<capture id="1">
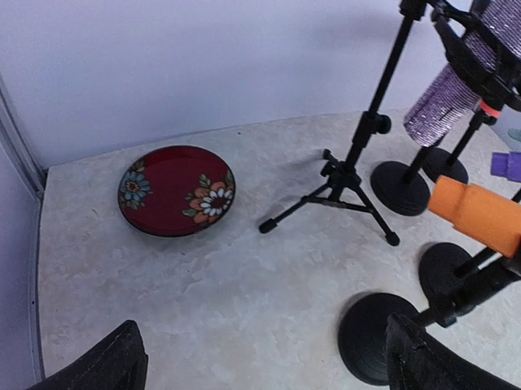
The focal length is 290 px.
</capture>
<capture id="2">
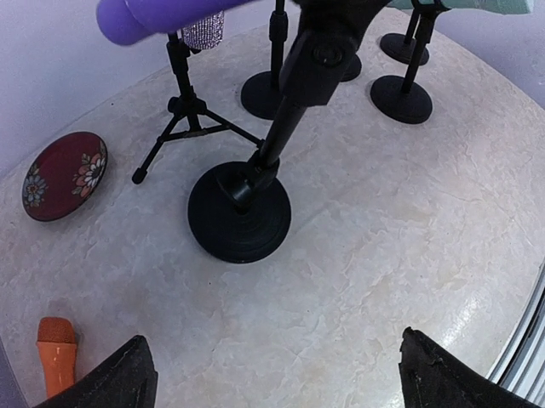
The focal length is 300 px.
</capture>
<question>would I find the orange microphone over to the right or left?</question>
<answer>Left</answer>
